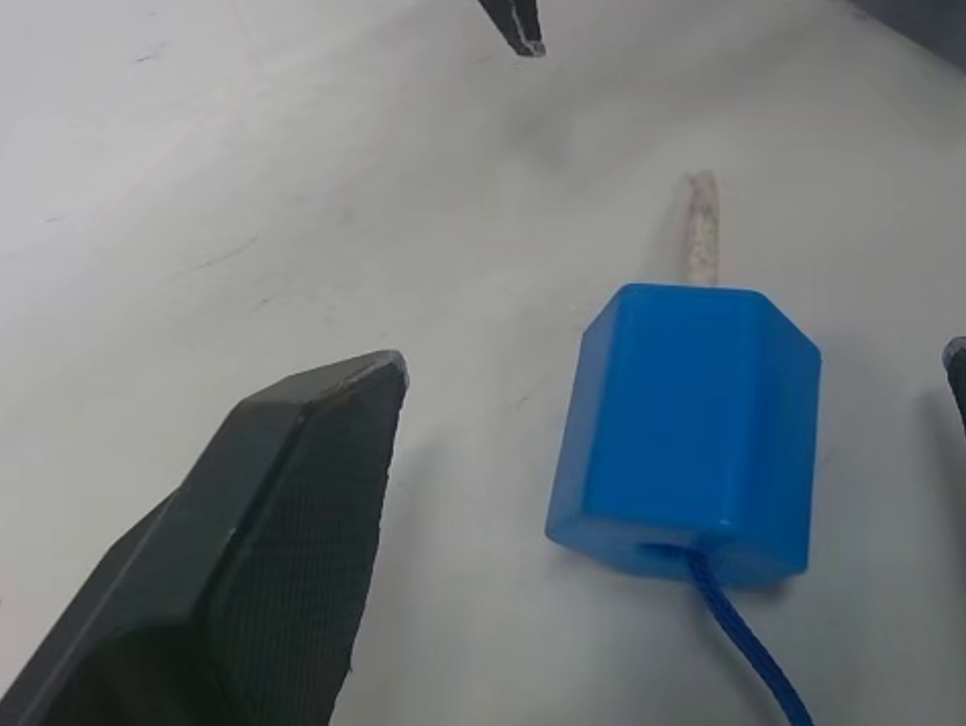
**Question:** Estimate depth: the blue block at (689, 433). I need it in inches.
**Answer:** 3.4 in

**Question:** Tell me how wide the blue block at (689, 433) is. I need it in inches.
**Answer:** 1.2 in

